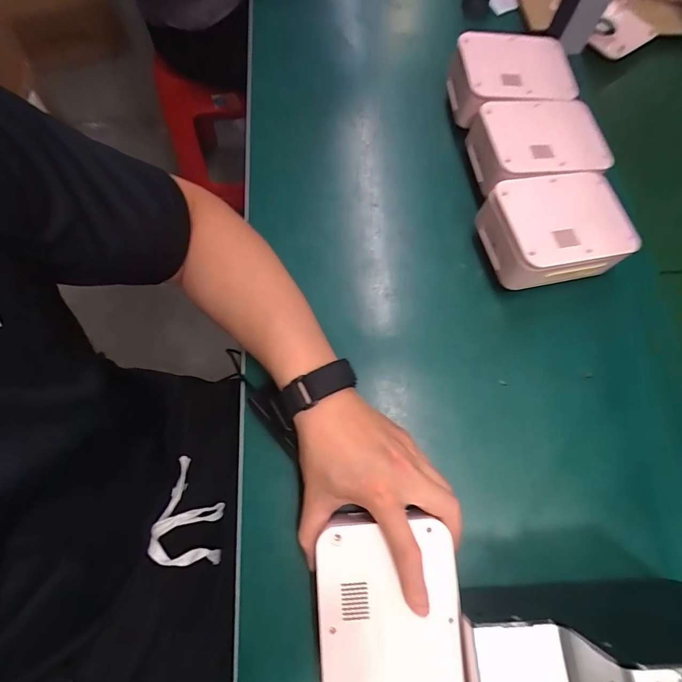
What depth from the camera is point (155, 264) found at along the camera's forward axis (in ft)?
1.06

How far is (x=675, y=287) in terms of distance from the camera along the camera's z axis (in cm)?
42.9

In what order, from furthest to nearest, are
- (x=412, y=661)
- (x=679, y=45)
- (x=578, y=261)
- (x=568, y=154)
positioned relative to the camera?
(x=679, y=45)
(x=568, y=154)
(x=578, y=261)
(x=412, y=661)

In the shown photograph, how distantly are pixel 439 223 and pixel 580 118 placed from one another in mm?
183

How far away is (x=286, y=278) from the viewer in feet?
1.18

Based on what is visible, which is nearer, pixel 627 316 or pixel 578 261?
pixel 578 261

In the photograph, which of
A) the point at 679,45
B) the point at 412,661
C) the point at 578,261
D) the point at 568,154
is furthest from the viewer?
the point at 679,45

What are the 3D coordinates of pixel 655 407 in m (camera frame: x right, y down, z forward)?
(0.338, 0.072, 0.419)

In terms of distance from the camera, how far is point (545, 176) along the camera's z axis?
39.0cm

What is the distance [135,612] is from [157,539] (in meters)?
0.08

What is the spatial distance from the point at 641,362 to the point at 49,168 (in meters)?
0.55

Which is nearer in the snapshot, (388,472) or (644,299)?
(388,472)

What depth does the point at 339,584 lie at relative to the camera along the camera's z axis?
0.28 meters

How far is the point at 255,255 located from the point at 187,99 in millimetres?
769

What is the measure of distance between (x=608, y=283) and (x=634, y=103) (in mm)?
359

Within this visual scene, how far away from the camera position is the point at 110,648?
384 millimetres

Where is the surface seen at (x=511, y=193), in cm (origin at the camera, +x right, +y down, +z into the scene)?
(16.5, -14.2, 37.5)

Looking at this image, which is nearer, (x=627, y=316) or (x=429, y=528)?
(x=429, y=528)

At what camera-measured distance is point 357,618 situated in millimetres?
272

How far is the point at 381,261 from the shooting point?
1.395ft

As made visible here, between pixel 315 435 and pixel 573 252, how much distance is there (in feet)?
0.94

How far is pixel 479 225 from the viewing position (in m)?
0.41

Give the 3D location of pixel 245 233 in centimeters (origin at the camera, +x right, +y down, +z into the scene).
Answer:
(-9.1, -10.2, 36.7)
